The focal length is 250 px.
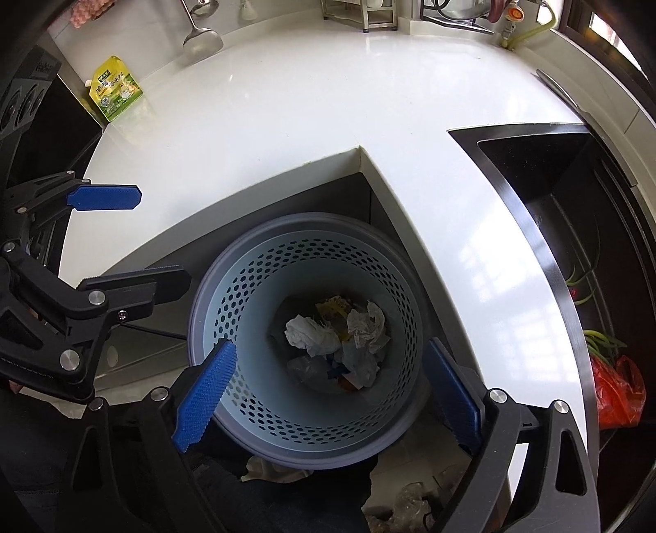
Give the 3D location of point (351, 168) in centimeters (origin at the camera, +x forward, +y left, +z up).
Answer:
(23.3, -2.1, 11.0)

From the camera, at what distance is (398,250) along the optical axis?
238 millimetres

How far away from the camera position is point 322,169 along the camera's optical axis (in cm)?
22.2

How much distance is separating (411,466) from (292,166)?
41.02 inches

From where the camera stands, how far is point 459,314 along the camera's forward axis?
0.153 meters

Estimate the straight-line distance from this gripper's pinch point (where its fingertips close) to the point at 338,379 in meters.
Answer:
0.332

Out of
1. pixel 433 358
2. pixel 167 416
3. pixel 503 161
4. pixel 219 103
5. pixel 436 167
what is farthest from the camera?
pixel 219 103

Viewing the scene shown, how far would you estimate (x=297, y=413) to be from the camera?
322mm

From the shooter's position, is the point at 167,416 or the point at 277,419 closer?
the point at 167,416

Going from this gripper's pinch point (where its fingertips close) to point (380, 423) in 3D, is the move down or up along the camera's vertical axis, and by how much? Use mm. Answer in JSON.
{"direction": "down", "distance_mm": 109}

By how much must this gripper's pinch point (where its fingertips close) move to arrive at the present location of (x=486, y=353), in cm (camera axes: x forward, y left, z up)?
(1.2, -10.6, -1.4)

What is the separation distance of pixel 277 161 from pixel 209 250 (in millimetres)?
145

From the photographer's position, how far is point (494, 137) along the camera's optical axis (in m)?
0.199

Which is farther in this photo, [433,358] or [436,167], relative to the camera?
[436,167]

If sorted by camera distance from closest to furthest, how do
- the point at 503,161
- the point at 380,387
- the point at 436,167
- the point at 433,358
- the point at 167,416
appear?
1. the point at 167,416
2. the point at 433,358
3. the point at 436,167
4. the point at 503,161
5. the point at 380,387

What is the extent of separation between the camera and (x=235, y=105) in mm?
262

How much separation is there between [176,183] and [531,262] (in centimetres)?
35.2

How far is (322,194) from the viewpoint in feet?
0.902

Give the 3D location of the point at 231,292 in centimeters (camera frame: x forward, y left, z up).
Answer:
(30.3, 12.5, -1.6)

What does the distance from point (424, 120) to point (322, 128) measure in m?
0.109

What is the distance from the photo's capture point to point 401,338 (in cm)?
32.7

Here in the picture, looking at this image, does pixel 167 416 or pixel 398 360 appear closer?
pixel 167 416

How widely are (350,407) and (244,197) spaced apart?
0.328m

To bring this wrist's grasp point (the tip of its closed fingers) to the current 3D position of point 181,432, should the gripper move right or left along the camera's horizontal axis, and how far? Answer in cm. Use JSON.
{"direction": "left", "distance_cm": 4.8}

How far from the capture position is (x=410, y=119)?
0.214 meters

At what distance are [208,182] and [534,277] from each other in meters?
0.305

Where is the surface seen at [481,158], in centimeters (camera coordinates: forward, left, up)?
(19.1, -14.7, 11.7)
